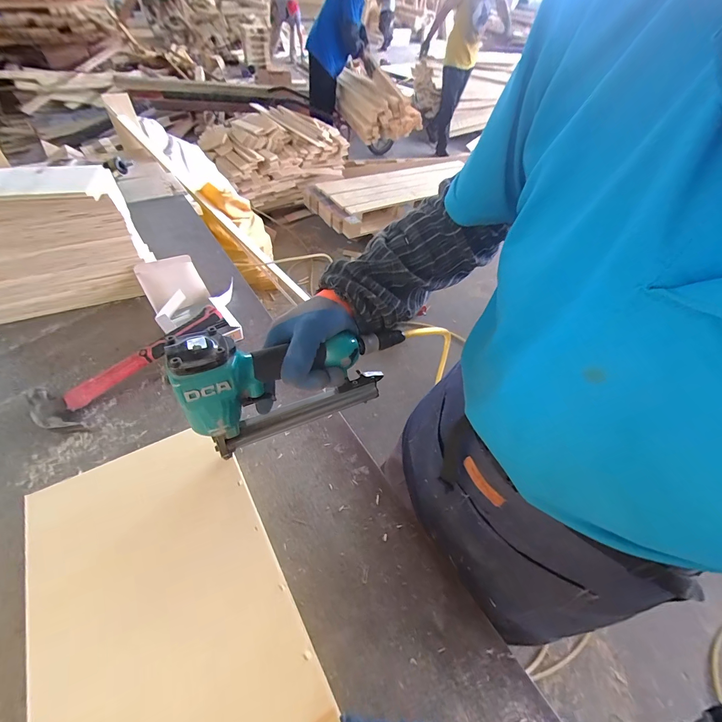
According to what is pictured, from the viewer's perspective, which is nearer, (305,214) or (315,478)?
(315,478)

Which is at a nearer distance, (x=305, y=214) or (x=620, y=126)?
(x=620, y=126)

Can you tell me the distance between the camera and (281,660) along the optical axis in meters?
0.292

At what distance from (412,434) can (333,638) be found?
1.178 ft

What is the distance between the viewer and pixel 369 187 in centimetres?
245.5

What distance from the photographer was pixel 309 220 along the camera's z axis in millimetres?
2504

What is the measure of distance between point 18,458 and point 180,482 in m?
0.342

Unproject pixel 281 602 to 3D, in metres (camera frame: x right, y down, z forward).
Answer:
(-0.076, 0.231, 0.318)

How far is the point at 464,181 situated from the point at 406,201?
2.366 m

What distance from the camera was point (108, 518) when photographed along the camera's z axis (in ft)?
1.121

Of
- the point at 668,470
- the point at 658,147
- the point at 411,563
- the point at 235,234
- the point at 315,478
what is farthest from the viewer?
the point at 235,234

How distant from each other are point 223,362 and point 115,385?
16.80 inches

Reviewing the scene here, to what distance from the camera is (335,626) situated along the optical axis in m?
0.407

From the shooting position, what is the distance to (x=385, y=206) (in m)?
2.376

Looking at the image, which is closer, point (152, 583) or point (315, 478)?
point (152, 583)

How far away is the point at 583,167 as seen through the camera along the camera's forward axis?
0.705ft

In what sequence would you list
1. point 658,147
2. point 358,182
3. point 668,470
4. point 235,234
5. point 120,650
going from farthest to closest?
point 358,182
point 235,234
point 120,650
point 668,470
point 658,147

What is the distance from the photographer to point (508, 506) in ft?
1.221

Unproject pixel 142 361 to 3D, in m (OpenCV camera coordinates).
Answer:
(-0.389, 0.001, 0.593)

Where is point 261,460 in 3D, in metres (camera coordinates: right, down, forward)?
(-0.158, 0.159, 0.530)

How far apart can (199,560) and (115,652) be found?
0.275 ft

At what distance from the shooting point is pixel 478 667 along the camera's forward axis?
15.62 inches

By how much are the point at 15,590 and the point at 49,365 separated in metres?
0.383
